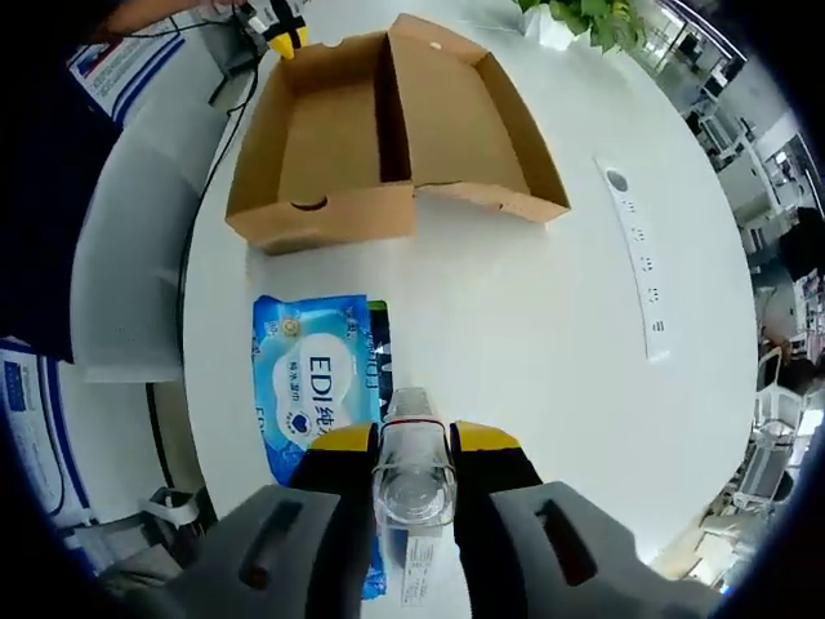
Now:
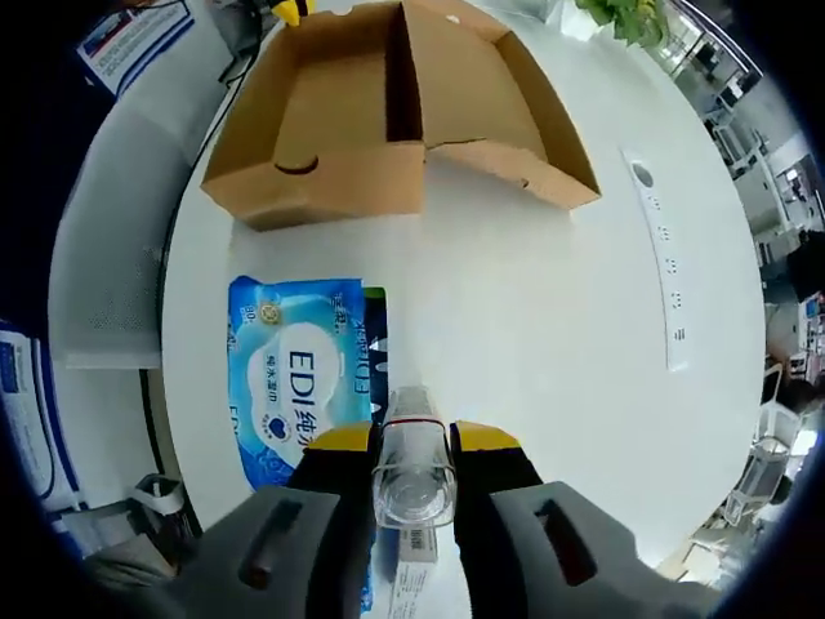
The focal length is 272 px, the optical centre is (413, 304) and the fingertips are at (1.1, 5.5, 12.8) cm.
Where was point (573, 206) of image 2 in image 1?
[548, 219]
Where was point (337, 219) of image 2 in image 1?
[341, 243]
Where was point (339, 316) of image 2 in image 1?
[350, 326]
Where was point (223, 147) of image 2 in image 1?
[238, 186]
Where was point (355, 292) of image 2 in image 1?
[361, 305]
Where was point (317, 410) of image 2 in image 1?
[335, 405]
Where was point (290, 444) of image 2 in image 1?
[311, 437]
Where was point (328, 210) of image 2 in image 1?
[334, 237]
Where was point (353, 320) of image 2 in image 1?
[362, 329]
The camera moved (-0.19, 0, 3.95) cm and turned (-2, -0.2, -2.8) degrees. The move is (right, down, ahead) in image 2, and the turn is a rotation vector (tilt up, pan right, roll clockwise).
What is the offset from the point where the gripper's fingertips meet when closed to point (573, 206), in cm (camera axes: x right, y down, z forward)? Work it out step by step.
Match in image 1: (548, 219)
Lens distortion: too large to triangulate
Depth by eye ~ 20.1 cm
Right of the camera ~ 14.3 cm
Down from the camera ~ -8.8 cm
From the fingertips = (right, down, depth) - fingertips = (14.3, -8.8, 20.1) - (1.1, 5.5, 12.8) = (13.2, -14.3, 7.3) cm
Between the fingers? no
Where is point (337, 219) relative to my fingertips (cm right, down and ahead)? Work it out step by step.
Match in image 1: (341, 243)
Lens distortion: too large to triangulate
Depth by eye ~ 21.7 cm
Right of the camera ~ -6.5 cm
Down from the camera ~ -7.2 cm
From the fingertips = (right, down, depth) - fingertips = (-6.5, -7.2, 21.7) - (1.1, 5.5, 12.8) = (-7.6, -12.7, 8.9) cm
Between the fingers? no
